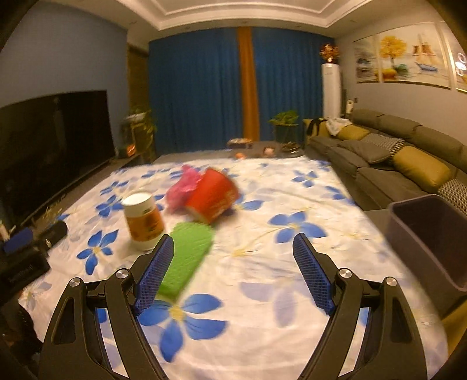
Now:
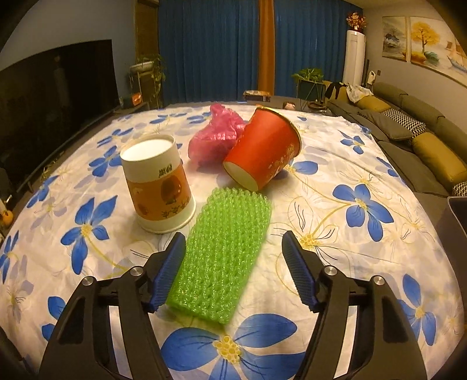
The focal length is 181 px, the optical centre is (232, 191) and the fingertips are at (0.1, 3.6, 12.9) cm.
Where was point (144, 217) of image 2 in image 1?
[136, 239]
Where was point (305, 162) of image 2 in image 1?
[253, 201]
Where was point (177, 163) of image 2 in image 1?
[153, 207]
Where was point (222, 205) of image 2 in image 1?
[181, 231]
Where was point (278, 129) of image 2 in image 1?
[218, 182]
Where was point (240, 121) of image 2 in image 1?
[199, 177]
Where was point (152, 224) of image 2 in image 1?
[141, 244]
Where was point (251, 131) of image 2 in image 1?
[202, 185]
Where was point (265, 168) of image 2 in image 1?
[208, 208]
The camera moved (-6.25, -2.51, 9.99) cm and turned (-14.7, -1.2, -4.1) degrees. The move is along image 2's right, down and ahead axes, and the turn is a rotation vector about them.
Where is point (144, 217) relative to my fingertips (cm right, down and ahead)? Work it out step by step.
Match in image 1: (136, 239)
Lens distortion: too large to triangulate
Depth ≈ 15.6 cm
Right of the camera ≈ -8.3 cm
Down from the camera ≈ 2.5 cm
Offset = (right, down, depth) - fingertips = (-8.3, 2.5, 15.6) - (0.1, 3.6, 12.9) = (-8.4, -1.1, 2.7) cm
Between the fingers? no
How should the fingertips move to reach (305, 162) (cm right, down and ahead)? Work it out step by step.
Match in image 1: (253, 201)
Lens distortion: too large to triangulate
Depth ≈ 26.4 cm
Right of the camera ≈ 11.4 cm
Down from the camera ≈ -4.4 cm
Offset = (right, down, depth) - fingertips = (11.4, -4.4, 26.4) - (0.1, 3.6, 12.9) = (11.3, -8.0, 13.5) cm
Between the fingers? no
